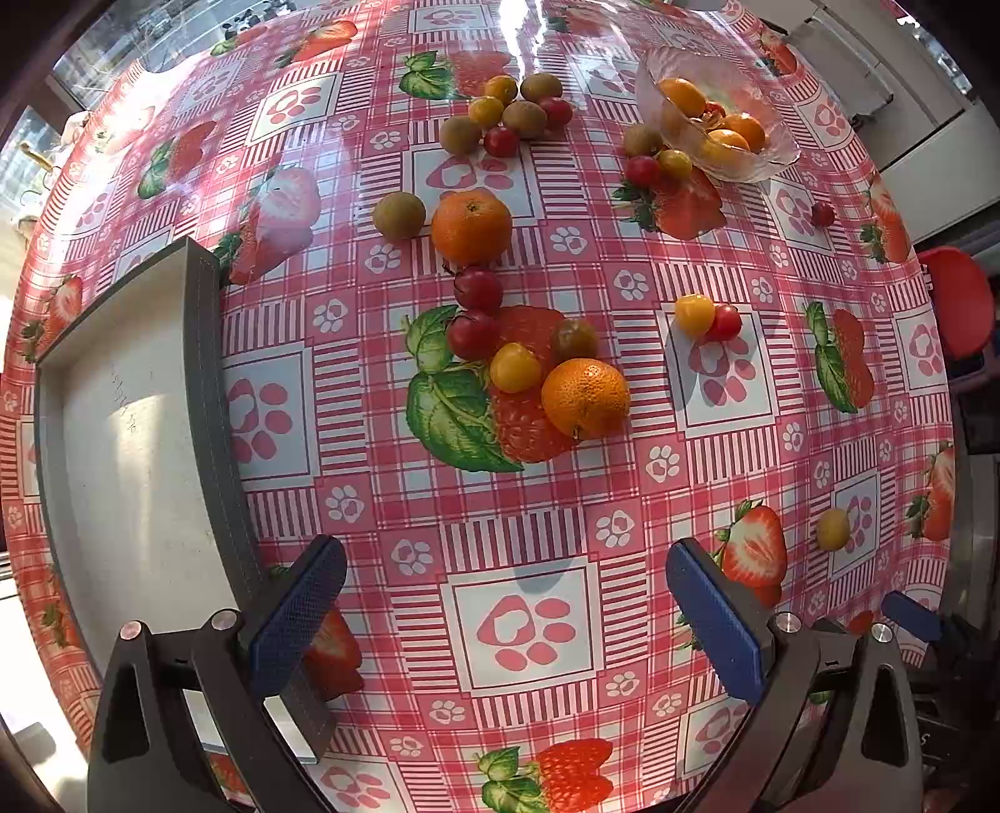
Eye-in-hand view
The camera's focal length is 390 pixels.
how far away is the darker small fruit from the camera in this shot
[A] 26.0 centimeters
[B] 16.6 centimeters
[B]
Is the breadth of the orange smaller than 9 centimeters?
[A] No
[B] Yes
[B]
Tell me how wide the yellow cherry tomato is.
2.2 centimeters.
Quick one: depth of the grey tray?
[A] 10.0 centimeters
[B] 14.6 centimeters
[B]
